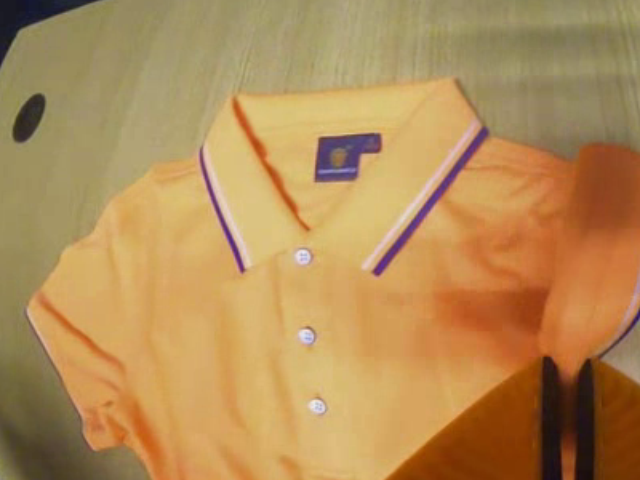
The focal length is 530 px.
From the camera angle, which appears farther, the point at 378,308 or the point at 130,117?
the point at 130,117

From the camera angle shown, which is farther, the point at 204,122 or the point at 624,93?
the point at 204,122

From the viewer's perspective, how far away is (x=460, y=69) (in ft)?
0.937

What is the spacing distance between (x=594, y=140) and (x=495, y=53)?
0.293 feet

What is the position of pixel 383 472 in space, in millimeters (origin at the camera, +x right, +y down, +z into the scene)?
(18, 134, 241)

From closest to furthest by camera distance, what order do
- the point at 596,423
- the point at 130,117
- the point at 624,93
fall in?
the point at 596,423 → the point at 624,93 → the point at 130,117

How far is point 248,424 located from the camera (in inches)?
10.90

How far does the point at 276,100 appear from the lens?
0.320 metres

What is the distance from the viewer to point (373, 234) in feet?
0.883

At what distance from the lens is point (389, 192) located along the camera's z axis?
10.62 inches

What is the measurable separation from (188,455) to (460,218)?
0.782 feet

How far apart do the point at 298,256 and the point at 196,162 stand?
0.109m

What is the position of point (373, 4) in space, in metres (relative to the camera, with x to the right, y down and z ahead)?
(0.026, -0.183, 0.326)

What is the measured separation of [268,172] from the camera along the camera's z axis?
305 mm

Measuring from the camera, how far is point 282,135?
1.025ft

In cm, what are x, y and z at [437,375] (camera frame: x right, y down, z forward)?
(5.2, 7.5, 24.2)

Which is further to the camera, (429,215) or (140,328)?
(140,328)

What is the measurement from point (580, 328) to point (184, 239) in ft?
0.805

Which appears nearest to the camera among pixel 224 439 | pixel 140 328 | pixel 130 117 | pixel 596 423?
pixel 596 423

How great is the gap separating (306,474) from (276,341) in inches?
3.29

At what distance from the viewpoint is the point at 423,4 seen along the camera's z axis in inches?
12.21

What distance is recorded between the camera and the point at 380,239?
0.268 metres
